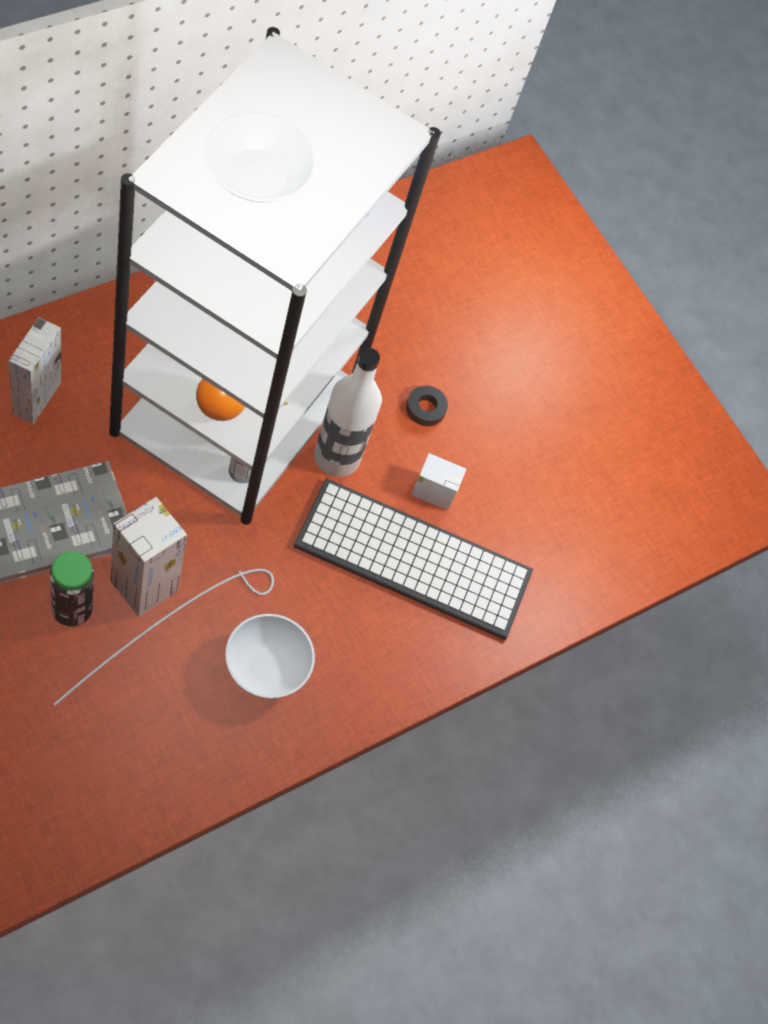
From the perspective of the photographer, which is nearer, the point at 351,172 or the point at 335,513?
the point at 351,172

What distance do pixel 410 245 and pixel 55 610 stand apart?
92.0 centimetres

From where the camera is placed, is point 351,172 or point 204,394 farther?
point 204,394

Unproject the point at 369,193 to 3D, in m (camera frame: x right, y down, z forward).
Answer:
(-0.018, -0.395, 1.887)

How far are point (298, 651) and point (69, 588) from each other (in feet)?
1.180

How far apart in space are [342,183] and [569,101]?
1.976 m

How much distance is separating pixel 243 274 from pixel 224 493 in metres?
0.470

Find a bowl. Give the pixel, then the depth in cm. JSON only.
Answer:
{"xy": [270, 656], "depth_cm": 226.1}

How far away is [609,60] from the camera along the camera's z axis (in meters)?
3.788

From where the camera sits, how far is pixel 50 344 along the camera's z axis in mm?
2255

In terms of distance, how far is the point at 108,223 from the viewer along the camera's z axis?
2.492 metres

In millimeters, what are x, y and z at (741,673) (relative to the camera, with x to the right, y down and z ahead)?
(728, 329, 3098)

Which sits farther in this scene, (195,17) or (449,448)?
(449,448)

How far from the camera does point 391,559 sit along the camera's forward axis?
92.68 inches

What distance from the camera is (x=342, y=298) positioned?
218.4 cm

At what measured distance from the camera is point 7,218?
7.683 feet

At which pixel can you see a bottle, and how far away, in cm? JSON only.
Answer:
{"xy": [349, 418], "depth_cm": 225.7}

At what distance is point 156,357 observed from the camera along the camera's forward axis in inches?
89.09

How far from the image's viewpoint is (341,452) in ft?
7.706
